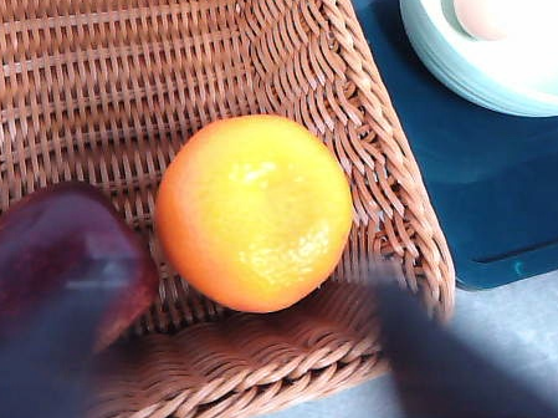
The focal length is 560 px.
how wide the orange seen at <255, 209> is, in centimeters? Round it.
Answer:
Probably around 7 cm.
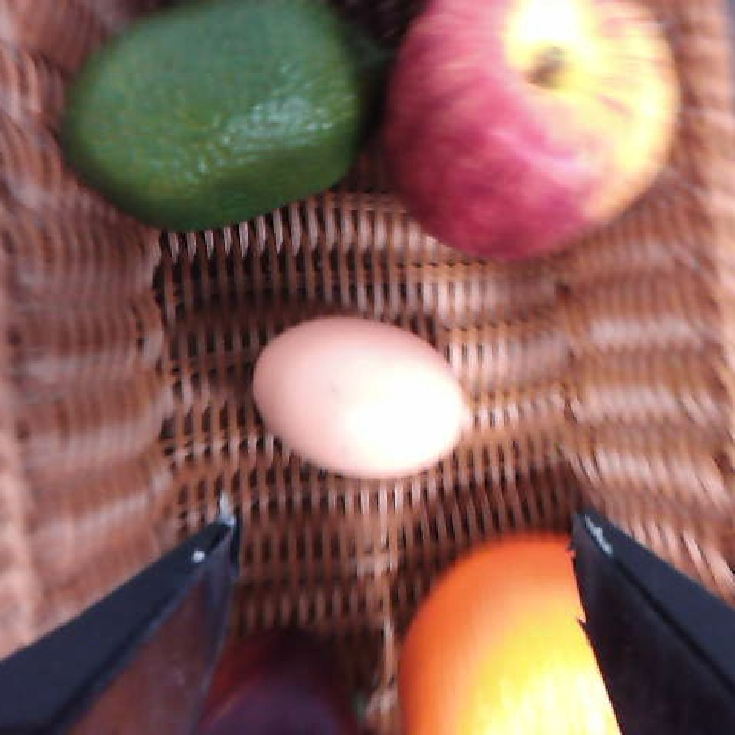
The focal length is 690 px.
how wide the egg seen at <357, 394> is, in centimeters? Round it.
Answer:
Probably around 6 cm.
